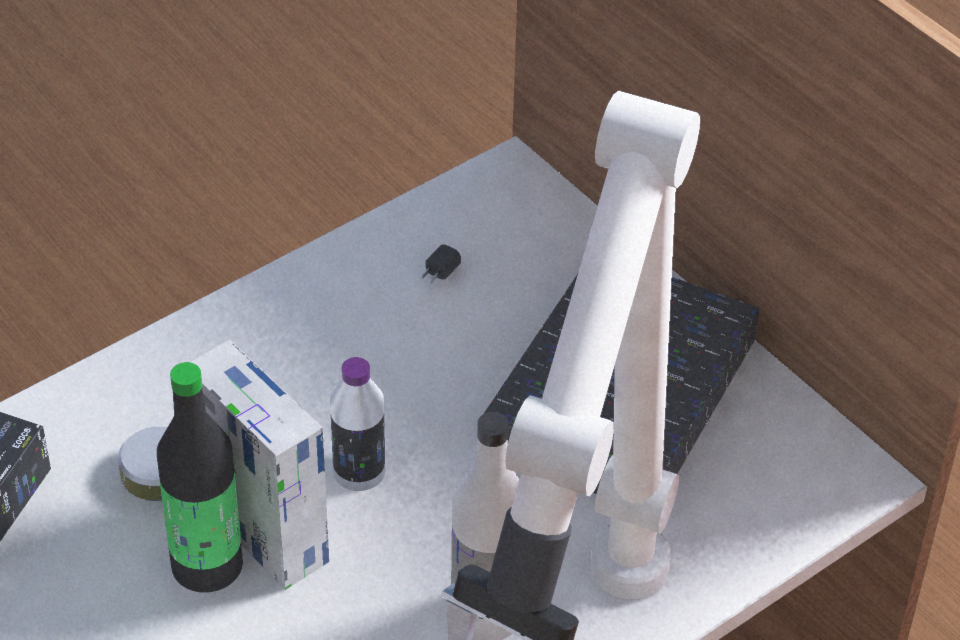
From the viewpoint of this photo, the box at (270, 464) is 2.29 m away.
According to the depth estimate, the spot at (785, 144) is 2.47 m from the camera.
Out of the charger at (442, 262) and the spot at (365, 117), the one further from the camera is the spot at (365, 117).
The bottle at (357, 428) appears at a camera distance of 2.44 m.
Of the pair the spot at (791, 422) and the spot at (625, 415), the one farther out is the spot at (791, 422).
